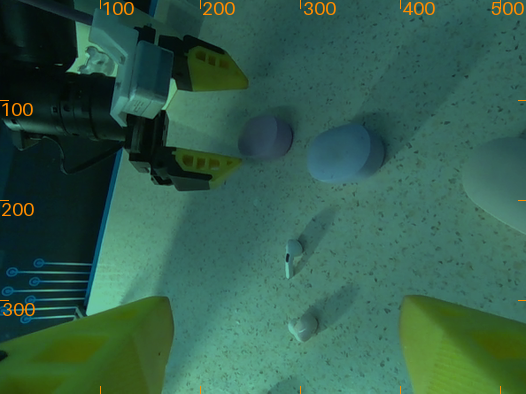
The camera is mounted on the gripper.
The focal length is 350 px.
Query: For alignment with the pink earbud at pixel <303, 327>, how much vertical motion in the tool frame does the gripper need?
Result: Down by 14.2 centimeters
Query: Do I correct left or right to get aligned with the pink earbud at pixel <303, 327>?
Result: Right
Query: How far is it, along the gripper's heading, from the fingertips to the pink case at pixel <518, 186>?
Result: Approximately 8.3 centimeters
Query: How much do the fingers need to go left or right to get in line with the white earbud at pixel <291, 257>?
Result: Right by 0.7 centimeters
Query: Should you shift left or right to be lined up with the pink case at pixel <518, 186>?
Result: Right
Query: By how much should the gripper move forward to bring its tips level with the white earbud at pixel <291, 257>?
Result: Approximately 16.4 centimeters
